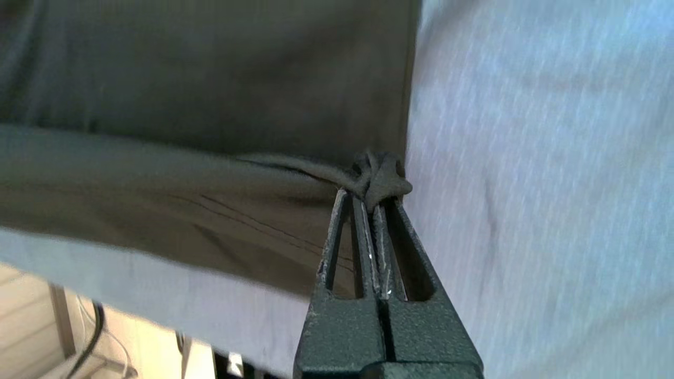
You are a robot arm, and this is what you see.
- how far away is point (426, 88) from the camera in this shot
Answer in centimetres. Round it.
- Around 17 centimetres.
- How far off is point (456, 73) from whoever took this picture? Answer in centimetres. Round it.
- About 17 centimetres from the camera.
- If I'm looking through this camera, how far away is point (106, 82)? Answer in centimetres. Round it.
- It's 22 centimetres away.
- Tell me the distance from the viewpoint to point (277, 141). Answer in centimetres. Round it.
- The camera is 19 centimetres from point (277, 141).
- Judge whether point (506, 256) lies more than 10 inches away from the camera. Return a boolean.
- false
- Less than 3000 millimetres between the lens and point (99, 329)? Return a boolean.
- true
